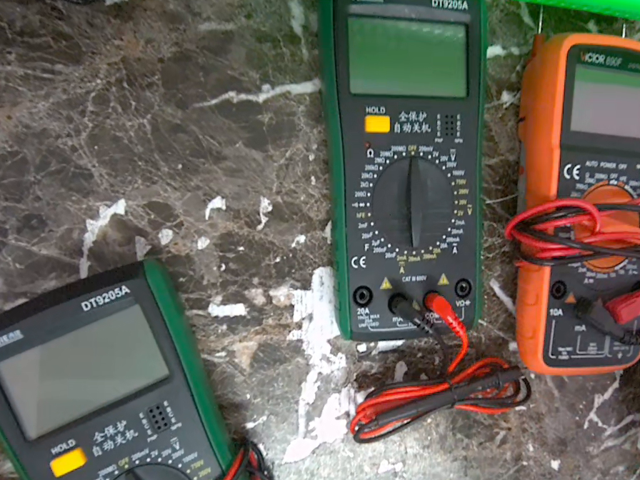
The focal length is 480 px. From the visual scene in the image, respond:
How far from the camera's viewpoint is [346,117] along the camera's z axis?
0.237 meters

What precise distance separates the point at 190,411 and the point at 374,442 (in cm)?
10.1

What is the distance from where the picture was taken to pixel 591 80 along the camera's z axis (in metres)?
0.233

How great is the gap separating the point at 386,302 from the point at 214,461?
4.25 inches

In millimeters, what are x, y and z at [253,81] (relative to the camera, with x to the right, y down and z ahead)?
(-31, -76, 258)

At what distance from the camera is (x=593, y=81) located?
0.234 metres

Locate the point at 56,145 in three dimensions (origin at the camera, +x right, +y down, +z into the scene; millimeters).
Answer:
(-121, -41, 250)

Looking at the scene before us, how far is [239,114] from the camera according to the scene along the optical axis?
25.8 centimetres

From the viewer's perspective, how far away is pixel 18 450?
0.745 feet

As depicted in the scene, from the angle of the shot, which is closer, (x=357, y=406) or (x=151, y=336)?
(x=151, y=336)

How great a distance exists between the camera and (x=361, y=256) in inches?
9.54

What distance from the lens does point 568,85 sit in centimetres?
23.2

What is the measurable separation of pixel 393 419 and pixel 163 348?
11.8 centimetres

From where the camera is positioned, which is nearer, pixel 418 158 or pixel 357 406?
pixel 418 158

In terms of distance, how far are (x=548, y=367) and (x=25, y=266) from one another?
26.7 cm

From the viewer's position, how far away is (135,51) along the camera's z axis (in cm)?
25.1

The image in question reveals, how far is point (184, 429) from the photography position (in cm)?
23.3

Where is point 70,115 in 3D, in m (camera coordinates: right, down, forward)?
(-0.114, -0.054, 0.250)

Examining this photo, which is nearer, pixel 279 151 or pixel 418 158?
pixel 418 158

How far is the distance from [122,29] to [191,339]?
0.469ft

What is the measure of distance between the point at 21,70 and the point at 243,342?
157mm
